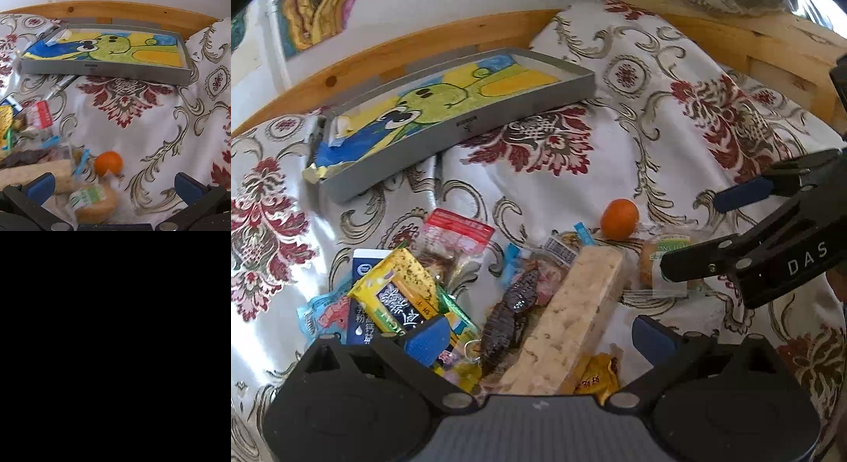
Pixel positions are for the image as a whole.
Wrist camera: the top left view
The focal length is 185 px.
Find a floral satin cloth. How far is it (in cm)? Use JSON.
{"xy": [162, 132], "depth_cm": 26.8}
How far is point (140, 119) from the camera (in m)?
0.276
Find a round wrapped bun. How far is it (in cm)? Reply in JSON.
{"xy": [95, 205], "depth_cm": 17.3}
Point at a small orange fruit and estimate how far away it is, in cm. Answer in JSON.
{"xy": [108, 164], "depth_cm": 23.2}
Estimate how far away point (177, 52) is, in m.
0.431
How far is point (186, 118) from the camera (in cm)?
27.2
